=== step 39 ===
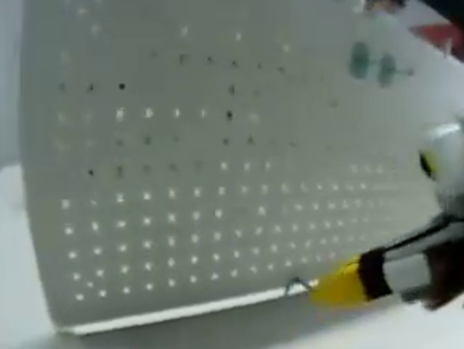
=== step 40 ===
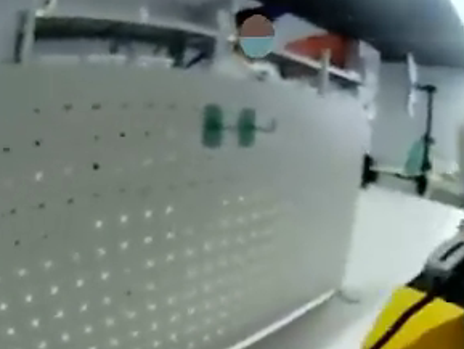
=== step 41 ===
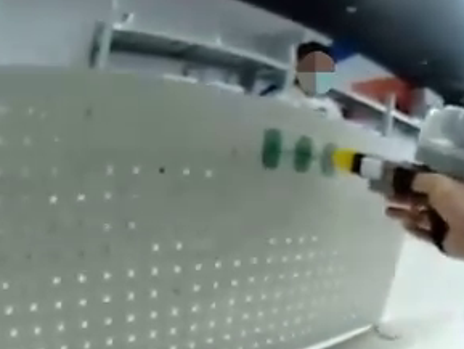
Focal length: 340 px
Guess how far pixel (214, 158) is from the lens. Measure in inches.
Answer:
14.0 in
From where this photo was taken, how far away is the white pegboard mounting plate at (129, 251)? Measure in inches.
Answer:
12.5 in
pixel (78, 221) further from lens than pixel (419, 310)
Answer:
No
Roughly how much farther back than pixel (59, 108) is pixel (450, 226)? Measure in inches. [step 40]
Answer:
40.3 in
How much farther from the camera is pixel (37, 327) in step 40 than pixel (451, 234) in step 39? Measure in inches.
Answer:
2.6 in
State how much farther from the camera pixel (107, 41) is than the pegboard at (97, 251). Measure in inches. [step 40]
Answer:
89.8 in
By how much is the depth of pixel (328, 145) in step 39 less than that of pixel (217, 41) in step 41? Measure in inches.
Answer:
81.2 in
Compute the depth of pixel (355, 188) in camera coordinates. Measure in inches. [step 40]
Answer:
24.5 in
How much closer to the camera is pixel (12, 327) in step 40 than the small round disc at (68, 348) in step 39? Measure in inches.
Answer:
2.7 in
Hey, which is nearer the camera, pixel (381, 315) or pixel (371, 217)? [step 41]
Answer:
Pixel (371, 217)
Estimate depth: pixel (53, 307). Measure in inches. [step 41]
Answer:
11.0 in
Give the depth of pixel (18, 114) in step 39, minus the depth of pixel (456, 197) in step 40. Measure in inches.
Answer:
-109.0 in
